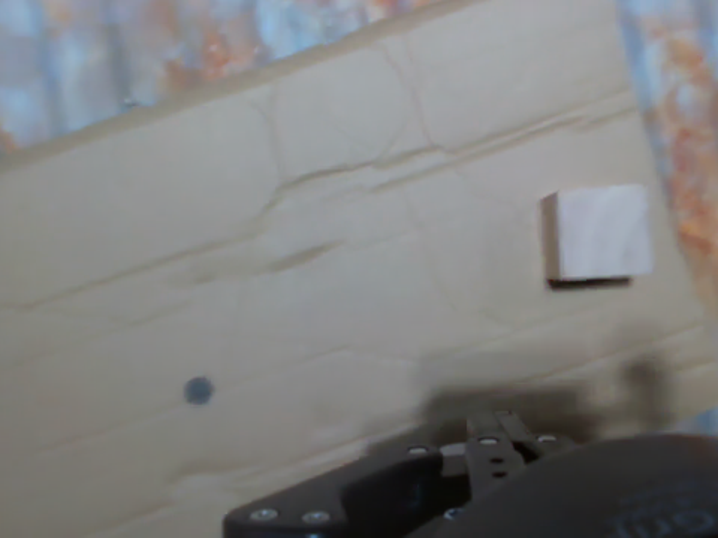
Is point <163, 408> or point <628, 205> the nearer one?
point <628, 205>

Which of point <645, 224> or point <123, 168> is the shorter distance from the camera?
point <645, 224>

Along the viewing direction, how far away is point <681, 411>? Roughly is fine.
around 41 cm

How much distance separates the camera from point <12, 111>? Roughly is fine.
around 44 cm

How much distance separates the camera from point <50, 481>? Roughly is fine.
around 43 cm

